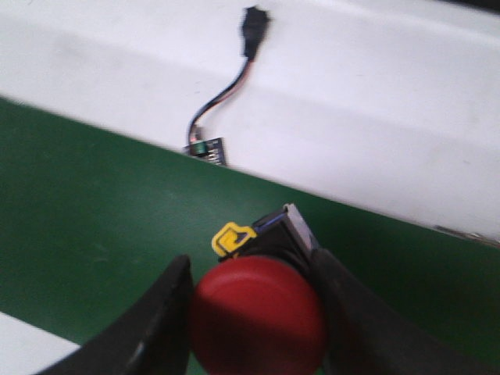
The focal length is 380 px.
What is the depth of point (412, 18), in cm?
30.5
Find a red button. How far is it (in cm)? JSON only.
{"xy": [258, 319], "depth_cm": 9.0}
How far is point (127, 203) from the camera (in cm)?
26.3
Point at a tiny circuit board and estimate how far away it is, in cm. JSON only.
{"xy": [207, 148], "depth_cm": 31.3}
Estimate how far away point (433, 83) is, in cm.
30.0
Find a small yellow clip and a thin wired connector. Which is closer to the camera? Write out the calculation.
Small yellow clip: pixel (232, 238), depth ≈ 13.5 cm
Thin wired connector: pixel (226, 94), depth ≈ 31.8 cm
Compare the depths: 13.5 < 31.8
Closer to the camera: small yellow clip
